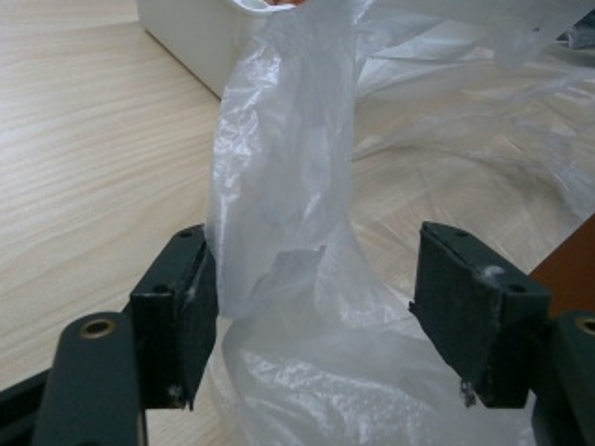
**If I'm looking through this camera, how far away is the point at (x=445, y=181)?**
0.288 meters

**If I'm looking through this camera, how far away is the point at (x=6, y=199)?**
0.203 meters

**If I'm looking through this camera, how far away is the point at (x=179, y=324)?**
0.071 meters

**If I'm looking through this camera, how far away is the point at (x=79, y=80)?**
0.284 meters

**If I'm looking through this camera, how far away is the point at (x=348, y=292)?**
0.204 meters

